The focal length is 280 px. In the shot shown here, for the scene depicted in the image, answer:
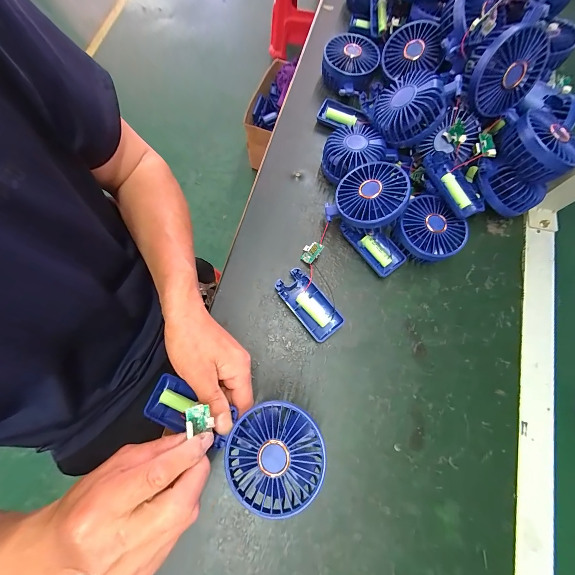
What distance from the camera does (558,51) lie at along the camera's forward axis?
459mm

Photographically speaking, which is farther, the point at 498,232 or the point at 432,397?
the point at 498,232

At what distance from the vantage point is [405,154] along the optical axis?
0.407 meters

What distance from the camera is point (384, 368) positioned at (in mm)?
341

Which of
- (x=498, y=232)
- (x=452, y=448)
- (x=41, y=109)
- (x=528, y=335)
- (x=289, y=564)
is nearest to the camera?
(x=41, y=109)

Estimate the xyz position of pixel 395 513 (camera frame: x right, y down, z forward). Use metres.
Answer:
(0.116, 0.243, 0.297)

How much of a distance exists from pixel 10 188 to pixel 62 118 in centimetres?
8.4

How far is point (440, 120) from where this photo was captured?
36.0 centimetres

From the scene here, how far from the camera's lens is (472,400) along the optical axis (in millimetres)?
335

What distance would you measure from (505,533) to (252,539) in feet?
0.880

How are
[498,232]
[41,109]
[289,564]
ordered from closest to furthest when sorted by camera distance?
[41,109] < [289,564] < [498,232]

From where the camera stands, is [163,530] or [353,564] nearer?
[163,530]

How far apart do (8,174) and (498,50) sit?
1.644ft

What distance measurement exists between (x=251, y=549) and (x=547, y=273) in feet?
1.640

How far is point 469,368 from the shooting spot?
346 mm

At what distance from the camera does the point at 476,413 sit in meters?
0.330

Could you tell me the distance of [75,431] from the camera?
359 mm

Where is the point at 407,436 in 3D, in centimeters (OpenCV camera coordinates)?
(13.9, 17.3, 32.0)

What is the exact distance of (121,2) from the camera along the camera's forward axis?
158.6 centimetres

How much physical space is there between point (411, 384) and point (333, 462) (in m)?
0.130

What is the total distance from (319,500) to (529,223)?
470 millimetres

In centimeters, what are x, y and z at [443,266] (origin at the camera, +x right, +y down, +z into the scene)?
(21.7, -2.9, 38.3)

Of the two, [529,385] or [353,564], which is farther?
[529,385]
